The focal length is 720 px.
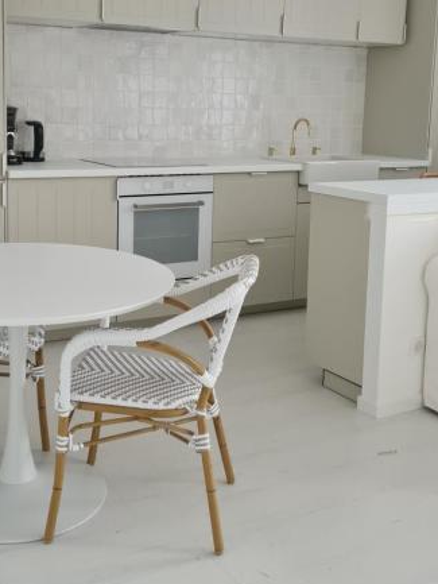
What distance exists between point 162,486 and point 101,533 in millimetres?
331

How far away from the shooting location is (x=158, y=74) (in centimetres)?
446

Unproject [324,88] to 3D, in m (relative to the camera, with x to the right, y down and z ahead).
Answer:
(0.76, -1.48, 5.17)

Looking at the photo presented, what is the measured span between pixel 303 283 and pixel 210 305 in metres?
2.74

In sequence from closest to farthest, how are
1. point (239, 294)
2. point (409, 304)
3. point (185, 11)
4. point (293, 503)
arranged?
point (239, 294), point (293, 503), point (409, 304), point (185, 11)

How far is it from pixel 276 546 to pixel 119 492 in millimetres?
560

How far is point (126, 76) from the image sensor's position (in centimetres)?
434

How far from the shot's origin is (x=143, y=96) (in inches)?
175

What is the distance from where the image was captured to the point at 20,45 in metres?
3.94

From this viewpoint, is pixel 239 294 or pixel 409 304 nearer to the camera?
pixel 239 294

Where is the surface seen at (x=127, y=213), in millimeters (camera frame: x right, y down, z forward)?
(-501, -428, 3907)

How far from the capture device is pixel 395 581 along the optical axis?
214cm

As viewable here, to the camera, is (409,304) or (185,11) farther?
(185,11)

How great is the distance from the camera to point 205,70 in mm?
4637

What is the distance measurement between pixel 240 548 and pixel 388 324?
49.2 inches

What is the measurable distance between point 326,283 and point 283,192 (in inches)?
48.2

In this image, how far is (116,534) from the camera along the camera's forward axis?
2270mm

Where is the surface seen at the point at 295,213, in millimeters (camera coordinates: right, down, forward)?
(476, -490, 4509)

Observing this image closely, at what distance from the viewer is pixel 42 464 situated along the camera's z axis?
258 centimetres

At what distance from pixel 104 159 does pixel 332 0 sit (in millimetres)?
1856

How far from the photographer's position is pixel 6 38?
356 centimetres

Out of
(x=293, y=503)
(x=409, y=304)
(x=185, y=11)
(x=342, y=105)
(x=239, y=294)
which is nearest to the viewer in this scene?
(x=239, y=294)

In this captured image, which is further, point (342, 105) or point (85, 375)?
point (342, 105)
